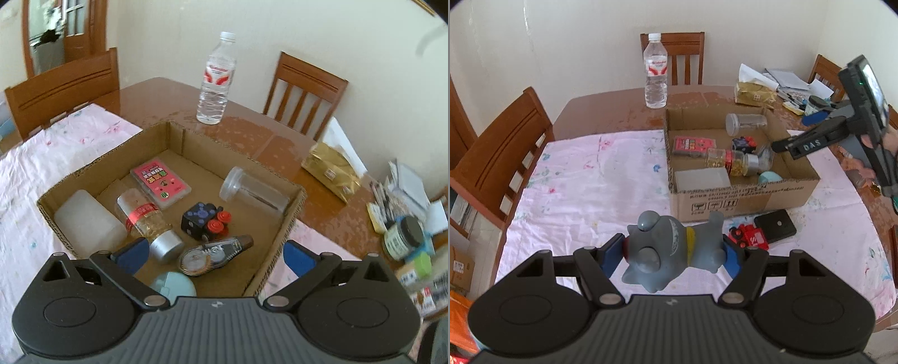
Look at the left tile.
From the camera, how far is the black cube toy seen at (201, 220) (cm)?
Roughly 24.6 cm from the viewpoint.

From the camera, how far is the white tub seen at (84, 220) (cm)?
Roughly 20.3 cm from the viewpoint.

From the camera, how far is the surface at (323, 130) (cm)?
Roughly 99.3 cm from the viewpoint.

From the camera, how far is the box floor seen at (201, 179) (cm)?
Roughly 33.8 cm from the viewpoint.

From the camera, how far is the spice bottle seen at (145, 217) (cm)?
Roughly 21.5 cm from the viewpoint.

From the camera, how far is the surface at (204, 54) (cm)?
Roughly 113.7 cm from the viewpoint.

